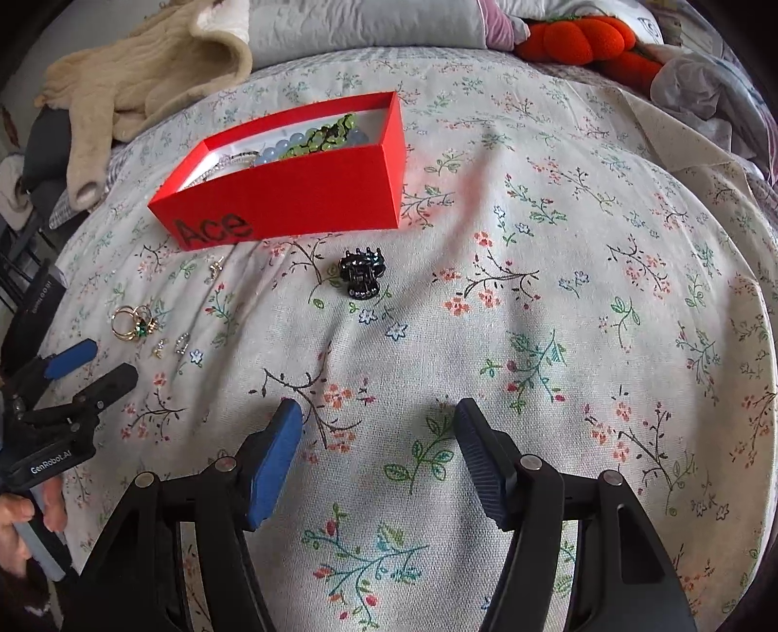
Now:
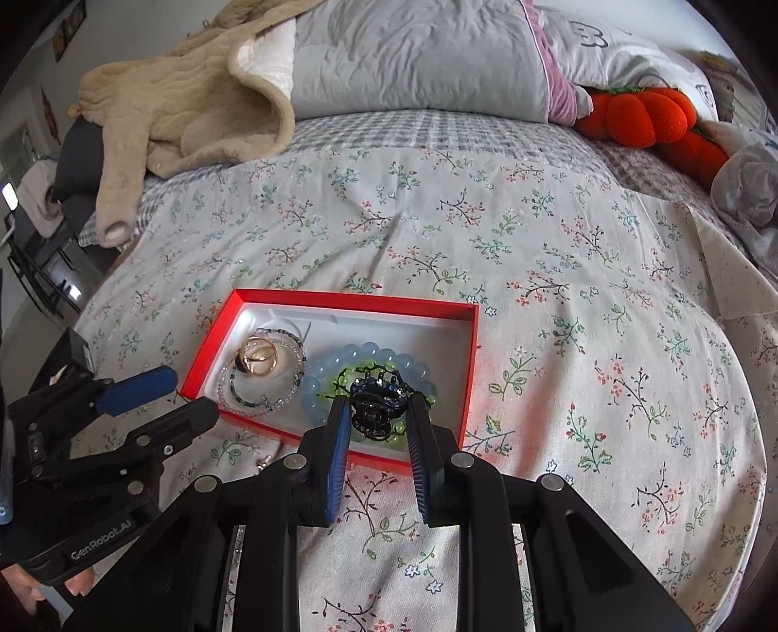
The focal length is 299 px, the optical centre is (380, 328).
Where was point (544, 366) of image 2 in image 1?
[475, 157]
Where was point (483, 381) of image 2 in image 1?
[418, 167]
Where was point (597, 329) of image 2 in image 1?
[525, 141]
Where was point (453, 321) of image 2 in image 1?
[377, 109]
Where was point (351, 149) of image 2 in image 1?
[302, 69]
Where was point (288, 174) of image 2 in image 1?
[248, 97]
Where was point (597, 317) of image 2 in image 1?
[525, 136]
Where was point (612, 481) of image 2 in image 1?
[575, 233]
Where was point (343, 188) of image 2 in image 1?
[296, 96]
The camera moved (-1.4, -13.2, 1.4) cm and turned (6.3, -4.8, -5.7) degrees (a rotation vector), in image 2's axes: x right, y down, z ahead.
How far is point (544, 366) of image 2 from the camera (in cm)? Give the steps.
Match in image 1: (475, 157)
Lens distortion: too large to triangulate
Depth: about 19.2 cm
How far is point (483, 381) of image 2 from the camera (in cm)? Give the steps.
Match in image 1: (418, 167)
Lens distortion: too large to triangulate
Depth: about 19.4 cm
